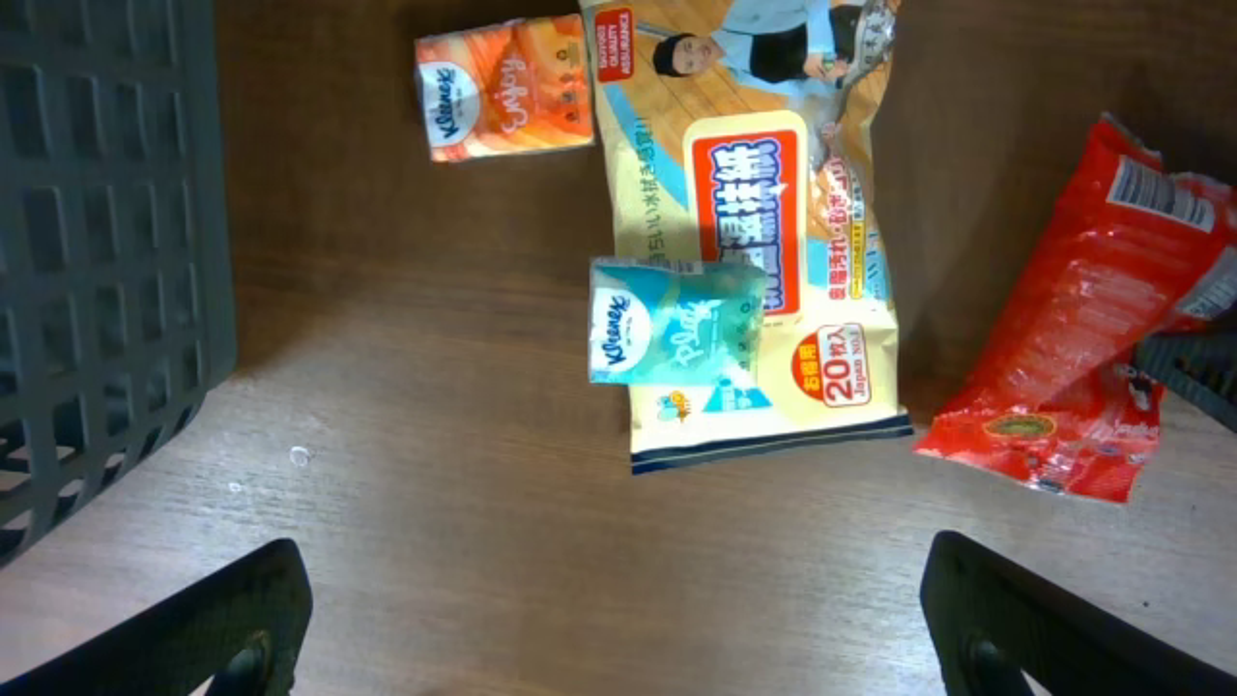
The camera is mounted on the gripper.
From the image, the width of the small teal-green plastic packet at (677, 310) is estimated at seven centimetres.
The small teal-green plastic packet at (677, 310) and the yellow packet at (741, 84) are nine centimetres apart.
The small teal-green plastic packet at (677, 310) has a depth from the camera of twenty-six centimetres.
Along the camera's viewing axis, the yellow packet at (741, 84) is twenty-five centimetres out.
